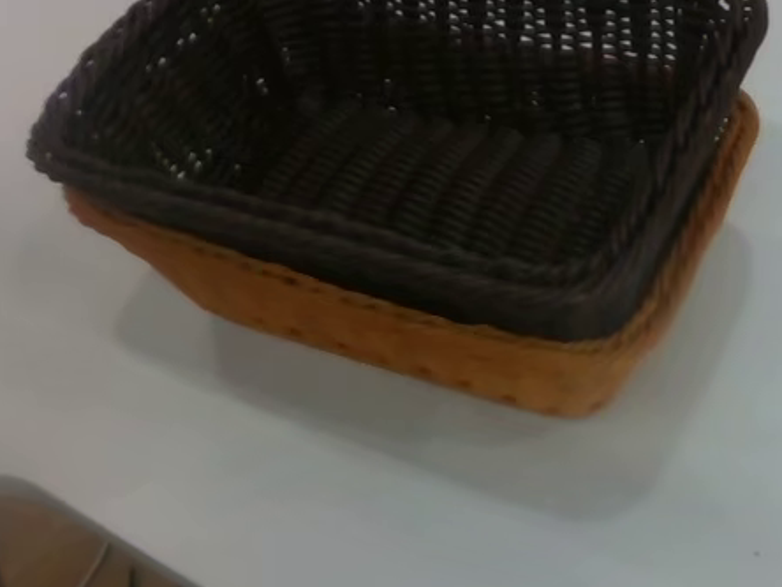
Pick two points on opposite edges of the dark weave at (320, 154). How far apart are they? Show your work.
Physical span ≈ 30.5 cm
Edges: (30, 154), (710, 154)
Span in pixels = 710 - 30 = 680 px
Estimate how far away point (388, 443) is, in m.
0.535
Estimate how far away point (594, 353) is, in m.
0.445
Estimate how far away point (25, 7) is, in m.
0.764
